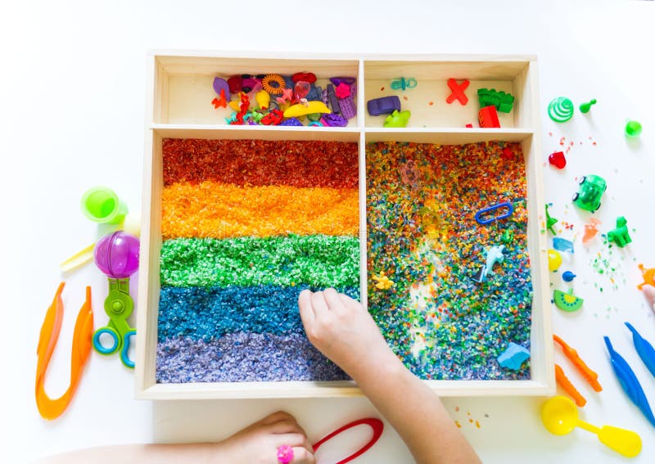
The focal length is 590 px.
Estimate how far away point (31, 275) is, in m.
0.643
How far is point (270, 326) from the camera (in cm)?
60.3
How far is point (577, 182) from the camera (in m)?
0.653
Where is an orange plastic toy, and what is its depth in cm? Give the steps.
Position in the image: (76, 353)
Edge pixels: (48, 418), (88, 287)
Size in pixels = √((88 - 48)² + (418 - 287)²) = 137 px
Physical size ≈ 14.4 cm
Distance = focal length · physical size / size in pixels = 590 · 14.4 / 137 = 62.0 cm
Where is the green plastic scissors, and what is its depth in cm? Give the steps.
Position in the image: (117, 321)
Edge pixels: (119, 279), (123, 363)
Size in pixels = √((123 - 119)² + (363 - 279)²) = 84 px
Physical size ≈ 8.9 cm
Distance = focal length · physical size / size in pixels = 590 · 8.9 / 84 = 62.5 cm
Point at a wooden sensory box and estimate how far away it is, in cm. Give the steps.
Position in the image: (423, 127)
Edge pixels: (145, 192), (541, 166)
Size in pixels = √((541 - 145)² + (192 - 166)²) = 397 px
Physical size ≈ 40.8 cm
Distance = focal length · physical size / size in pixels = 590 · 40.8 / 397 = 60.6 cm
